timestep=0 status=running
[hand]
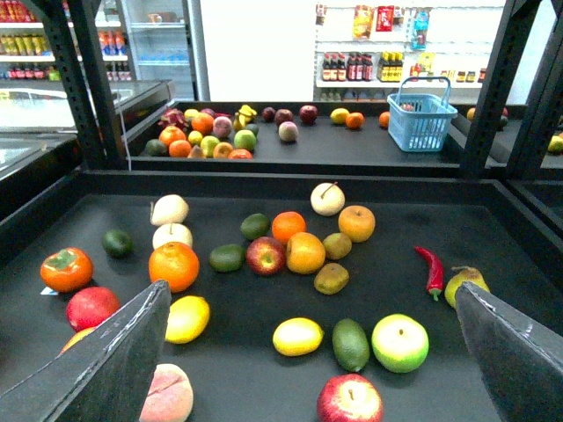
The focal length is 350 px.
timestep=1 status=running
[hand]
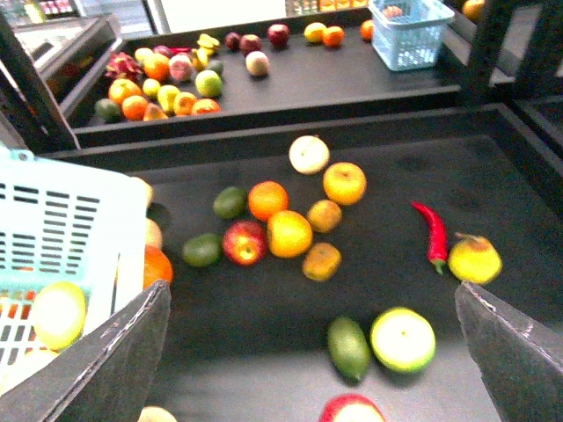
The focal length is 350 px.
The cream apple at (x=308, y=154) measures 0.09 metres across.
